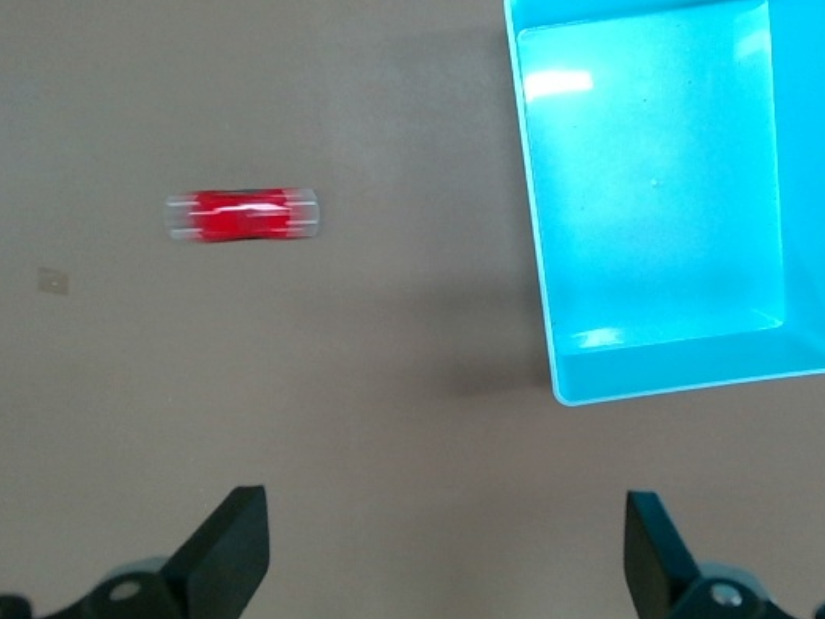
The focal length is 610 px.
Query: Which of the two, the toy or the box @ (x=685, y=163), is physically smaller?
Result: the toy
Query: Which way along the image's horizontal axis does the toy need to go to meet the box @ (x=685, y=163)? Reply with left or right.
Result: right
